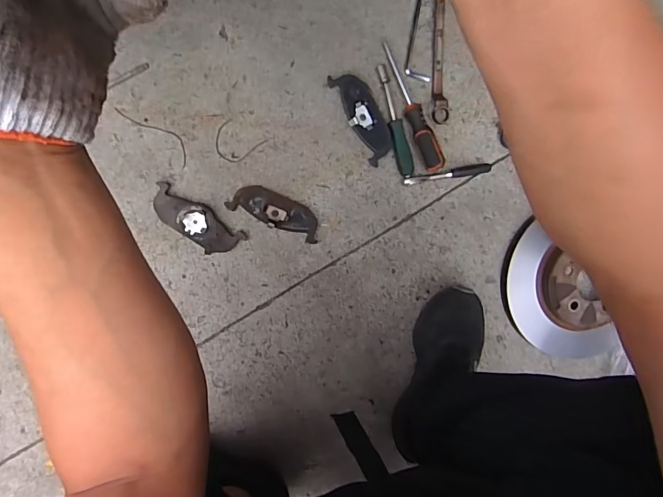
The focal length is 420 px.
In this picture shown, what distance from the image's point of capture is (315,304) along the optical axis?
667 millimetres

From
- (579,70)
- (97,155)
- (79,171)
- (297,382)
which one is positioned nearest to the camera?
(579,70)

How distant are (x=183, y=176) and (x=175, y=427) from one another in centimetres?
42.1

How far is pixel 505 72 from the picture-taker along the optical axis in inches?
8.02

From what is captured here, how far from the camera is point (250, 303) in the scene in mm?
653

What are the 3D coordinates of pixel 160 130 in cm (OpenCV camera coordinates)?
(-24.4, -16.9, 60.6)

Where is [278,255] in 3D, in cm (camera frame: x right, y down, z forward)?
(-8.1, 1.0, 64.7)

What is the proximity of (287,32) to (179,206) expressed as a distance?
294 millimetres

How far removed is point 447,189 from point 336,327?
28.1cm

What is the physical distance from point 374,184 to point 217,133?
24.5 cm

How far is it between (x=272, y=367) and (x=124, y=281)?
0.475 m

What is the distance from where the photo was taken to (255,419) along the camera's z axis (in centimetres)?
68.0

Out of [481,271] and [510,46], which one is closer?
[510,46]

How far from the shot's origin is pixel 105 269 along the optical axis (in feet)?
0.720

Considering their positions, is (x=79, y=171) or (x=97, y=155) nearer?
(x=79, y=171)

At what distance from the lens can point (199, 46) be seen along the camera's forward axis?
0.595 m

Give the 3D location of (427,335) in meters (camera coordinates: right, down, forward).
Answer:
(0.147, 0.134, 0.649)

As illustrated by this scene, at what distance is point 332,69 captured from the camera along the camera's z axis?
0.624 m

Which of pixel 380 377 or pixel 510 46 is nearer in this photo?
pixel 510 46

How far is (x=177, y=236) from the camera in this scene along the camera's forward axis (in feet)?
2.053

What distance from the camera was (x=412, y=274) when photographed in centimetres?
68.3

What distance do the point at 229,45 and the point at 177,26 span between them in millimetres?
71

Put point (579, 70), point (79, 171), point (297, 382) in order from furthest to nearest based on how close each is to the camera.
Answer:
1. point (297, 382)
2. point (79, 171)
3. point (579, 70)
